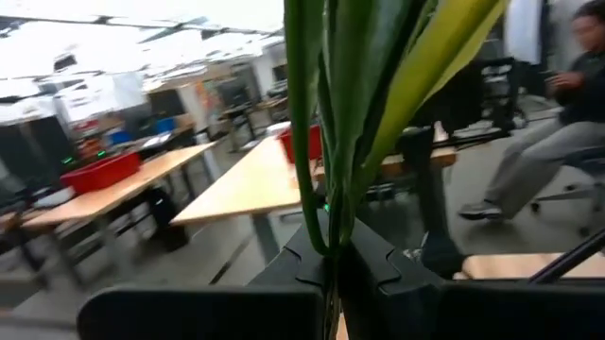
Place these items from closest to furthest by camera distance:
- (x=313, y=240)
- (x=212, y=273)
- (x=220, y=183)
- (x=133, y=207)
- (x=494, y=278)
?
(x=313, y=240), (x=494, y=278), (x=220, y=183), (x=212, y=273), (x=133, y=207)

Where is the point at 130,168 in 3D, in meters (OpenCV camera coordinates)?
(-1.752, -0.041, 3.070)

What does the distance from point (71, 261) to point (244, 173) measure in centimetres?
208.4

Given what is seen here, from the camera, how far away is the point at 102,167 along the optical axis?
9.277 feet

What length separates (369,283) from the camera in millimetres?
65

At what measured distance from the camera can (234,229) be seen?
3.384m

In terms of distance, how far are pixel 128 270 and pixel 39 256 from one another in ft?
3.779

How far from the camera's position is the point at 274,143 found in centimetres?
291.6

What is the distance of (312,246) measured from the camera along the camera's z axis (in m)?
0.077

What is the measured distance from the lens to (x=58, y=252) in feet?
9.072

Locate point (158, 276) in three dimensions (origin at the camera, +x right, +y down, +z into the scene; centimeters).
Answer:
(-137.1, 97.3, 285.2)

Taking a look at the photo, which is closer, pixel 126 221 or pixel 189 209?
pixel 189 209

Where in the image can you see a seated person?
(558,133)

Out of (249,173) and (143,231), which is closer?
(249,173)

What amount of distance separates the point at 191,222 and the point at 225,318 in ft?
5.730

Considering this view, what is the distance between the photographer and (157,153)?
402.9 cm

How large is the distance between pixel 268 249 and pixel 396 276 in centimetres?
192.0

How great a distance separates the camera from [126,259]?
9.251ft
